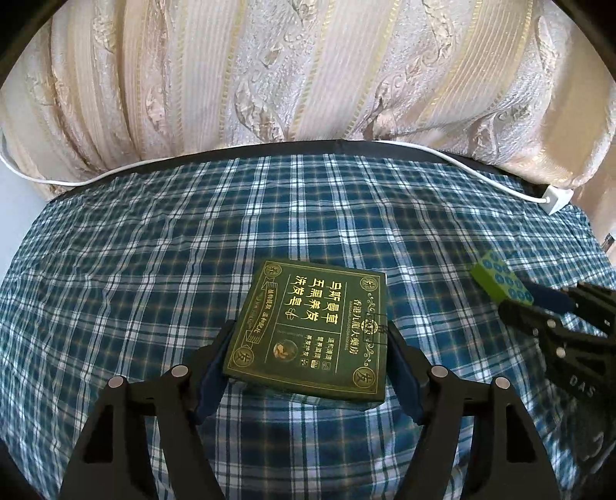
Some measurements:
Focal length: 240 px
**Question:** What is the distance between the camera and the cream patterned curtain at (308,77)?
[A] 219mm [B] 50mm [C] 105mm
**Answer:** [A] 219mm

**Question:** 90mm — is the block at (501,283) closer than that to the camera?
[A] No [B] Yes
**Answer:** [A] No

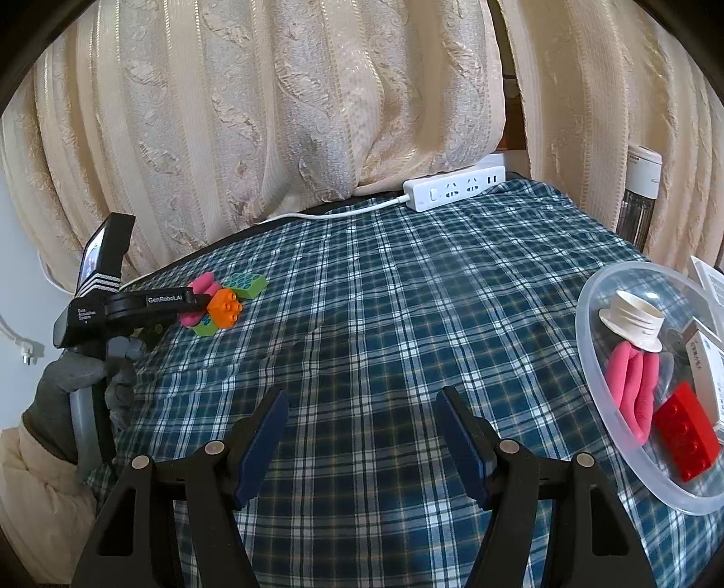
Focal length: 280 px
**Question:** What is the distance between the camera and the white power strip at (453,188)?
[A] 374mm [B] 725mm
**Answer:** [A] 374mm

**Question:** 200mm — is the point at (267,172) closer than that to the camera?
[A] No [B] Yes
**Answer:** [A] No

